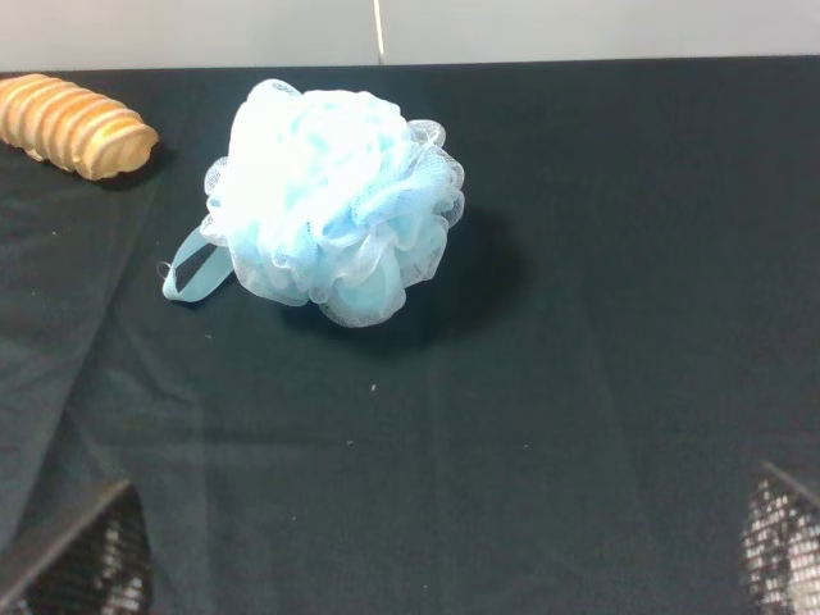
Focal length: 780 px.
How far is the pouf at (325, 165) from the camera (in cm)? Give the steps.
Physical span ≈ 12.7 cm
Edges: (304, 303), (338, 89)
Apparent span = √((338 − 304)² + (303 − 89)²) = 217 px
Depth = focal length × physical span / apparent span = 780 × 12.7 / 217 = 45.6 cm
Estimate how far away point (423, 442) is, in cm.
43.2
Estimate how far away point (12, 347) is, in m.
0.486
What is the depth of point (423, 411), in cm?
44.5
